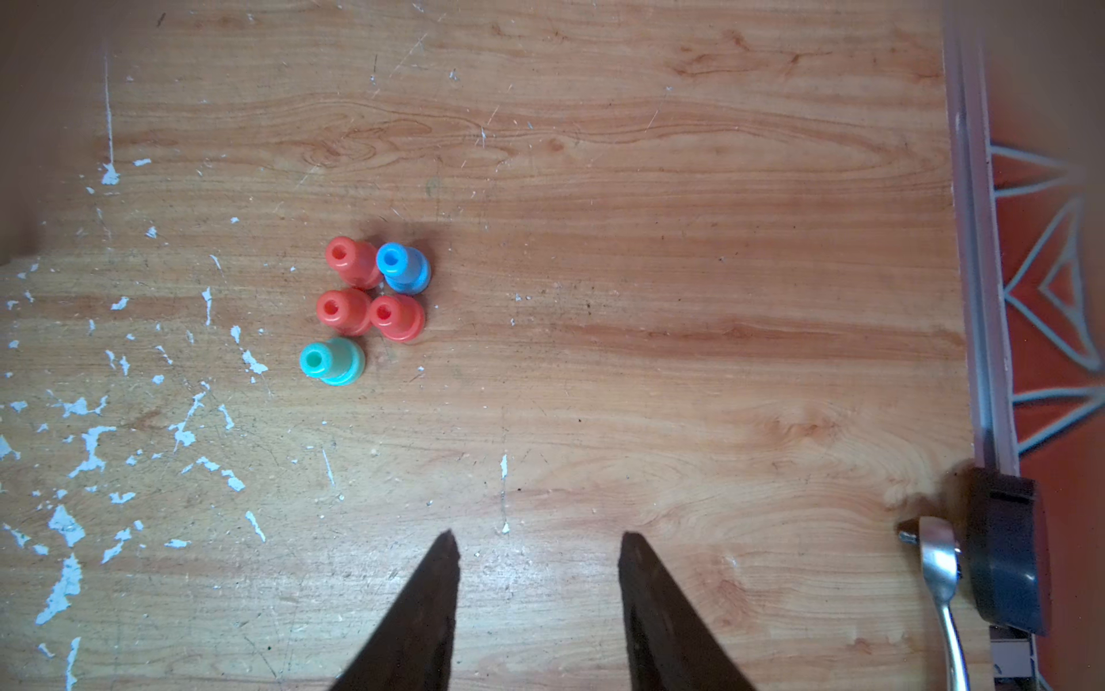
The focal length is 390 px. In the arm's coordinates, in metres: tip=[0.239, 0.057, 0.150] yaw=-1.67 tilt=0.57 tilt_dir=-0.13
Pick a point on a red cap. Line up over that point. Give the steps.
Red cap: pixel (351, 255)
Going straight down, the gripper lands at: (539, 454)
Error right in the image ≈ -0.102 m
Error up in the image ≈ 0.102 m
Image right, in the arm's axes = (cos(yaw), sin(yaw)) = (cos(-1.67), sin(-1.67)) = (-0.099, -0.995)
Image up, in the arm's axes = (-sin(yaw), cos(yaw)) = (0.995, -0.099)
Move = error right × image right + error up × image up = -0.102 × (-0.099, -0.995) + 0.102 × (0.995, -0.099) = (0.112, 0.091) m
Target = tip + move = (0.239, 0.057) + (0.112, 0.091) = (0.351, 0.148) m
Length of the move = √(0.112² + 0.091²) = 0.144 m
Lined up before the move (within 0.02 m)? 0.144 ≥ 0.02, so no
